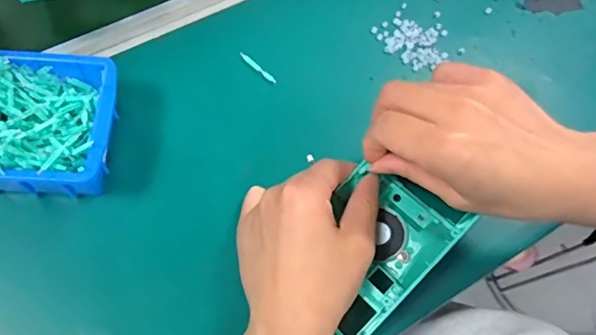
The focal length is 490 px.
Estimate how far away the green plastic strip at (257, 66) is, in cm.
42.0
